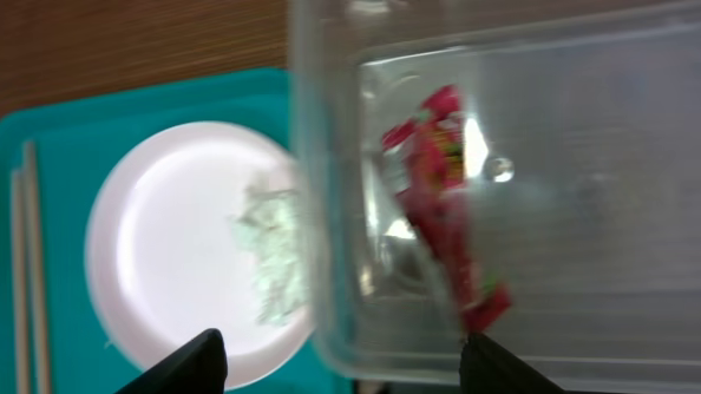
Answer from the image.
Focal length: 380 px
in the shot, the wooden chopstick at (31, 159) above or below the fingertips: above
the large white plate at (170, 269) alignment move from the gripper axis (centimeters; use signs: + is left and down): 13, 9
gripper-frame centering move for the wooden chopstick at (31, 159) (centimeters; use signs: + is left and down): 26, 2
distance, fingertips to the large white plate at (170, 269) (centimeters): 23
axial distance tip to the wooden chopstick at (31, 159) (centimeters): 23
